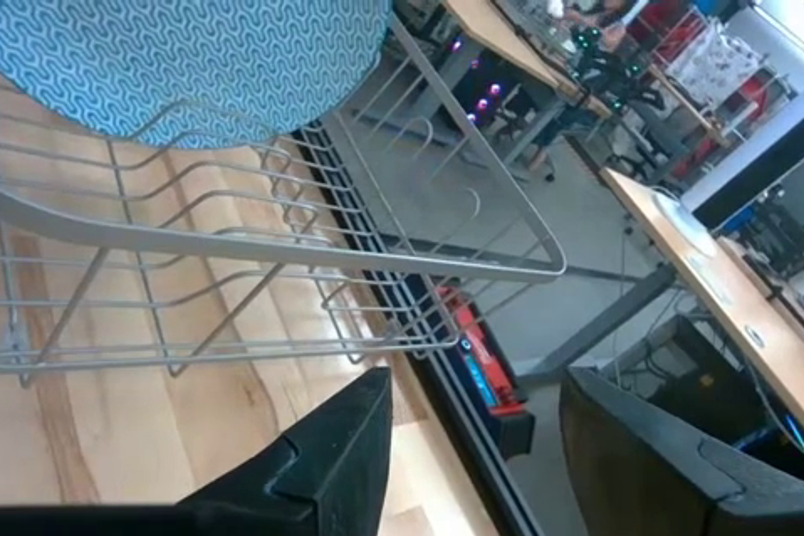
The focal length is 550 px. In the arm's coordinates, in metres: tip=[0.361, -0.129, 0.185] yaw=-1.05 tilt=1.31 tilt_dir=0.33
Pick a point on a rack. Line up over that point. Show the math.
Rack: at (130, 268)
Spot straight below the gripper: below the picture
Offset right in the picture: about -0.094 m
Offset up in the picture: about 0.185 m
Picture right, in the arm's axes = (cos(yaw), sin(yaw)) = (cos(-1.05), sin(-1.05)) = (0.498, -0.867)
Picture up, in the arm's axes = (-sin(yaw), cos(yaw)) = (0.867, 0.498)
Move = offset right * picture right + offset up * picture up = -0.094 * (0.498, -0.867) + 0.185 * (0.867, 0.498) = (0.114, 0.174) m
New position = tip + move = (0.361, -0.129) + (0.114, 0.174) = (0.475, 0.045) m
Distance to move = sqrt(0.114^2 + 0.174^2) = 0.208 m
Lined up to begin with (within 0.02 m)? 0.208 >= 0.02, so no
